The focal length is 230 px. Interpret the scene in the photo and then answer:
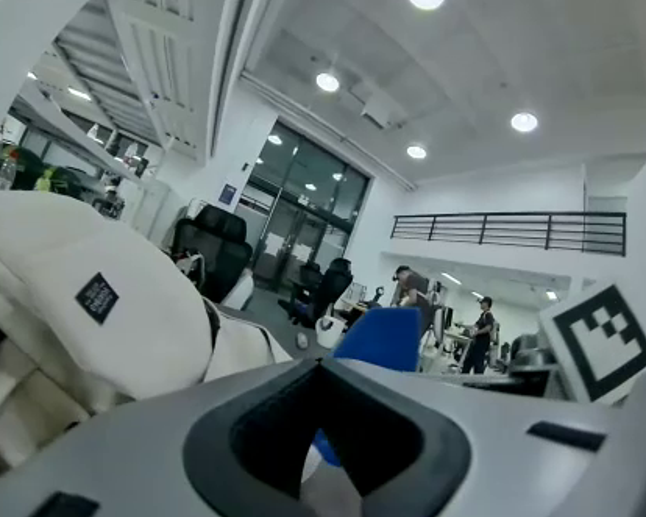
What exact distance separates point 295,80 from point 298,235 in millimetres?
4248

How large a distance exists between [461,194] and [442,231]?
1229 millimetres

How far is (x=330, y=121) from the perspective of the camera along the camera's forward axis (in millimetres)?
5875

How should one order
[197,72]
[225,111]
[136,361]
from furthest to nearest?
[225,111] → [197,72] → [136,361]

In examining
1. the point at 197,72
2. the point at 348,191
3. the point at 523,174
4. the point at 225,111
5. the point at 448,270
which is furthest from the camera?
the point at 348,191

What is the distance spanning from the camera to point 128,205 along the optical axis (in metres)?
4.003

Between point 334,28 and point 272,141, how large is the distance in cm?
315.3

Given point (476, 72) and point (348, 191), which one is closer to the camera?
point (476, 72)

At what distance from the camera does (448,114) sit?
485.7cm

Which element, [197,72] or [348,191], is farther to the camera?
[348,191]

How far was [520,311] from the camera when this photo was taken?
17.123ft

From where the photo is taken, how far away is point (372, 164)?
22.867ft

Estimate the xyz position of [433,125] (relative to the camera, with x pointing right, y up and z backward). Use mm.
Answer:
(2921, 3453, -5387)

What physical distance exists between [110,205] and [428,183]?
7.913 m

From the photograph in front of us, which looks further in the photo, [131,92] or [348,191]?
[348,191]

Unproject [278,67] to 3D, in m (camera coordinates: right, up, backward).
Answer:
(-1.162, 5.106, -5.179)

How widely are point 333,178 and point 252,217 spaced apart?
105.66 inches

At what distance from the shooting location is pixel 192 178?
4831 mm

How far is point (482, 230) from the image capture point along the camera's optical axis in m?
5.085

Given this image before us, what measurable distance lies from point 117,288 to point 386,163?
8167 millimetres

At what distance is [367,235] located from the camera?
23.163 feet

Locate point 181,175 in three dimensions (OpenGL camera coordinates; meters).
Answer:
(-3.230, 1.878, -4.715)

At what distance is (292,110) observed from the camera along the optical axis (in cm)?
548.7
